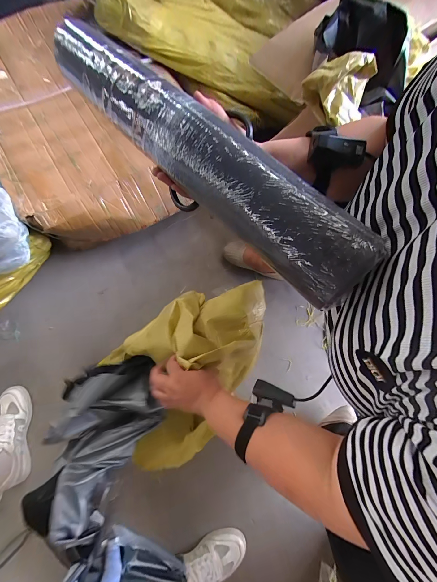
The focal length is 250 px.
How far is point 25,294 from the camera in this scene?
784mm

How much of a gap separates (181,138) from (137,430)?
536 mm

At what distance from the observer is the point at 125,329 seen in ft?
2.892

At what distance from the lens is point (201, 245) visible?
0.856m

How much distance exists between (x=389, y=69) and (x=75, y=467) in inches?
43.46

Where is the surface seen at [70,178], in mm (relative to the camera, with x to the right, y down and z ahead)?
(-425, -322, 706)

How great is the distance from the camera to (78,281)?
808mm

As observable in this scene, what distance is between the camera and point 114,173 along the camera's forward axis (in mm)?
720

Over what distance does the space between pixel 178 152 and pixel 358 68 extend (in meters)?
0.483

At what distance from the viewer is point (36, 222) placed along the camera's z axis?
2.227 feet

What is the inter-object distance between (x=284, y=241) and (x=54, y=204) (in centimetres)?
71.0

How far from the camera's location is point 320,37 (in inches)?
24.21

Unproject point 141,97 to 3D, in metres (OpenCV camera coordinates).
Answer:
(-0.102, -0.256, 0.325)

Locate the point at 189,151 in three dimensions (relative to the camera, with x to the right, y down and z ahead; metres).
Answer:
(-0.036, -0.171, 0.301)

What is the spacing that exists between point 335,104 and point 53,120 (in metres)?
0.796

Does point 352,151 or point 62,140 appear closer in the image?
point 352,151

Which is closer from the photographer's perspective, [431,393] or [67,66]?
[431,393]

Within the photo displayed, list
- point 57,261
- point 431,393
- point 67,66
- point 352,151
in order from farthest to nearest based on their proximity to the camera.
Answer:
point 57,261 > point 67,66 > point 352,151 > point 431,393

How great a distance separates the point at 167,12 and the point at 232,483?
4.916 ft

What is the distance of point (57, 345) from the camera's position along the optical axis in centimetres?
83.4

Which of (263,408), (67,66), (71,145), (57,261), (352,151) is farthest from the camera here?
(57,261)

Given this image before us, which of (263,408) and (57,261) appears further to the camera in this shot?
(57,261)

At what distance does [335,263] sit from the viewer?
0.759 feet
